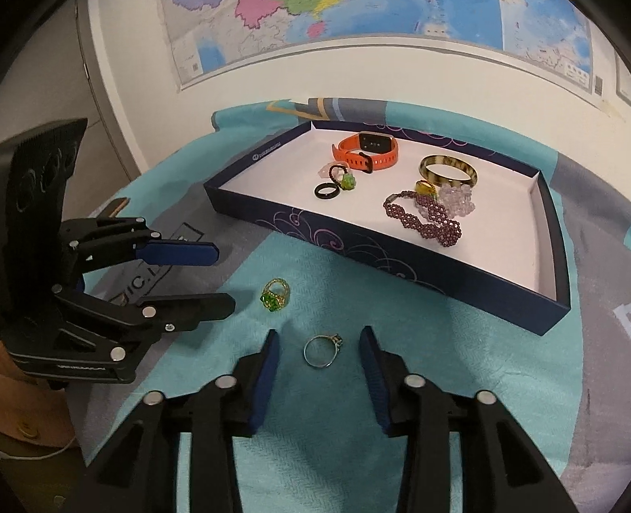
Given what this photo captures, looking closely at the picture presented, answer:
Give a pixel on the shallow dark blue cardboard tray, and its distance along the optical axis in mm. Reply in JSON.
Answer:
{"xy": [251, 179], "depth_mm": 256}

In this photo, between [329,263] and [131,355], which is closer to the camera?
[131,355]

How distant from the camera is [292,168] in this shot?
10.62 inches

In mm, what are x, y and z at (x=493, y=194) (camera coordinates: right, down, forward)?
(174, -64, 192)

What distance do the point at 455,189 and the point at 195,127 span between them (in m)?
0.760

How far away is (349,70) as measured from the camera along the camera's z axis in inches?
12.20

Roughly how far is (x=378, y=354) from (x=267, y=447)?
7.0cm

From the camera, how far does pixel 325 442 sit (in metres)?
0.090

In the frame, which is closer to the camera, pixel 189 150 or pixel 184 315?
pixel 184 315

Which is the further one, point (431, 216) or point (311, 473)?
point (431, 216)

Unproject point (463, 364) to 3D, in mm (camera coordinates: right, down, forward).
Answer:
(77, 55, 102)

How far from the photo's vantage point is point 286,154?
288 mm

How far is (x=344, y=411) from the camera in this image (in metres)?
0.100

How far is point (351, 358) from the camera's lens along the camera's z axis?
118mm

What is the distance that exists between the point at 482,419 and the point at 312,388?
0.269 ft

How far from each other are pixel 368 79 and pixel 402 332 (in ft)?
1.200

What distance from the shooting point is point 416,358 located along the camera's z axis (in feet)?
0.365

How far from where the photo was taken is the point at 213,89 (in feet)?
1.602
